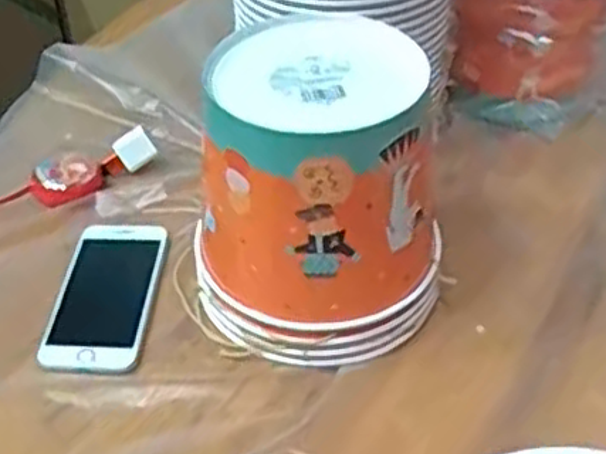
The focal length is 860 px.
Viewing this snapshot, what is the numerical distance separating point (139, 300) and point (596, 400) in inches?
11.77

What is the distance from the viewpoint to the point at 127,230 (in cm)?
63.2

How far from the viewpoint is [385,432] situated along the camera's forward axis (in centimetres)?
51.5

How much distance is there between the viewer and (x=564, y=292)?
1.937 feet

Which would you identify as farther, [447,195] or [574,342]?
[447,195]

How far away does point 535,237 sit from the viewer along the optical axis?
2.066 feet

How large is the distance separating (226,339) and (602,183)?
0.322 metres

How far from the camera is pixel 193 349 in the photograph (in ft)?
1.837

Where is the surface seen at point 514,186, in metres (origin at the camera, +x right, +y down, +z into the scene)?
(0.163, -0.031, 0.675)

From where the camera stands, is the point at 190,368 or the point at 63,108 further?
the point at 63,108

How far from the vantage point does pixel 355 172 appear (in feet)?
1.523

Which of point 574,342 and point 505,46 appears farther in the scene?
point 505,46

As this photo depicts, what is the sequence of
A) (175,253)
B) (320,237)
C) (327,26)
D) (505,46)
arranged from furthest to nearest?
1. (505,46)
2. (175,253)
3. (327,26)
4. (320,237)

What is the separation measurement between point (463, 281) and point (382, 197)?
0.145 meters

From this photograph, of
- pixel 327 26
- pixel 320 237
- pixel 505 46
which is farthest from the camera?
pixel 505 46

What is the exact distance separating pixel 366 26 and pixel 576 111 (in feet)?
0.938

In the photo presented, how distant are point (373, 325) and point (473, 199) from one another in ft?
0.546

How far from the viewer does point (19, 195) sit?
0.670 metres

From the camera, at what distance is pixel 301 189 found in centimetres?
46.4

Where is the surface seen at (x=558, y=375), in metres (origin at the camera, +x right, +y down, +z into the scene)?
(0.159, 0.093, 0.545)

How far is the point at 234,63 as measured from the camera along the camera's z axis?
506mm

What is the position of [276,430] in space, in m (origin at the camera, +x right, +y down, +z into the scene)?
(-0.016, 0.121, 0.512)

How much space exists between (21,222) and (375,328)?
28.7cm
